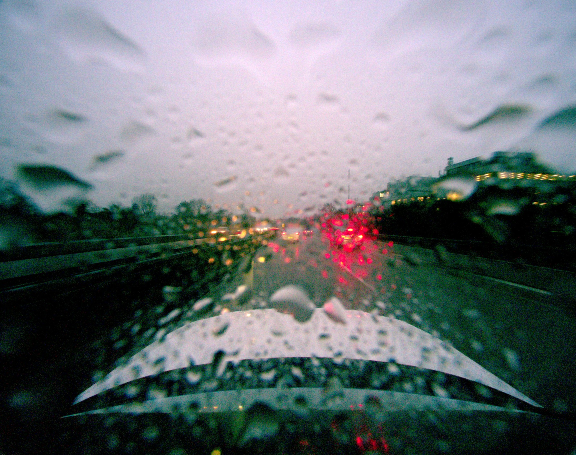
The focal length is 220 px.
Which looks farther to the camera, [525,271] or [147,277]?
[525,271]

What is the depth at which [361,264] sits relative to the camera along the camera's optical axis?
45.6 feet

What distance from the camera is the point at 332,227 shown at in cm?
1448

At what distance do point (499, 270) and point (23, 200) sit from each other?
80.3m

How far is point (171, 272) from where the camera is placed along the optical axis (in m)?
6.66

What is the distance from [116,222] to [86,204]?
1321 inches

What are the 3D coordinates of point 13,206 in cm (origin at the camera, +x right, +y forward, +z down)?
(-6239, 4826, -441)

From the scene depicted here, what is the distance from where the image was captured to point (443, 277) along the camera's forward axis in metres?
6.23

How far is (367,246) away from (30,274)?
45.9 feet

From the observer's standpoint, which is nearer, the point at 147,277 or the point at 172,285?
the point at 172,285

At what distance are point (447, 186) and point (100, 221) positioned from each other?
155 feet

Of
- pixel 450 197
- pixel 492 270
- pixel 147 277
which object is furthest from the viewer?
pixel 450 197

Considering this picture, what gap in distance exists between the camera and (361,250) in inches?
555

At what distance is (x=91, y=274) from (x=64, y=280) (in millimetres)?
342

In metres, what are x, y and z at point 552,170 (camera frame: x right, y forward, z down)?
(14.33, 11.84, -3.02)

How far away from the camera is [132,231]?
40921mm

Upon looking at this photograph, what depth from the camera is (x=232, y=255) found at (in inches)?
439

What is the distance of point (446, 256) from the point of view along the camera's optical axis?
10593 millimetres

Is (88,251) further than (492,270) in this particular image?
No

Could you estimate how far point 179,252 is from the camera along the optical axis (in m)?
6.74

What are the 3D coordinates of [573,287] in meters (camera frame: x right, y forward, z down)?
(6.89, 5.28, 1.48)

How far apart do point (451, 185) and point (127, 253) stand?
2384 cm

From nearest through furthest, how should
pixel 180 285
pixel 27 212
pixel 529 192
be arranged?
pixel 180 285
pixel 529 192
pixel 27 212
